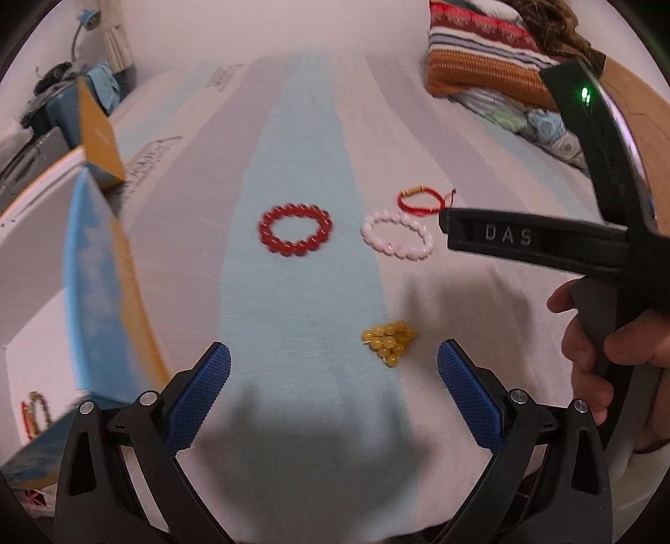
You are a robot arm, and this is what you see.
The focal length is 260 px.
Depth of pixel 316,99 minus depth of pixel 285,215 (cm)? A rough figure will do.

about 25 cm

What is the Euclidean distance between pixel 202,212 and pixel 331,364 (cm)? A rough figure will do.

about 23 cm

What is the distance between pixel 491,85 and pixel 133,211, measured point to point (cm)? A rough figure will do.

about 95 cm

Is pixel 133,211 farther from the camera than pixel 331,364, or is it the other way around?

pixel 133,211

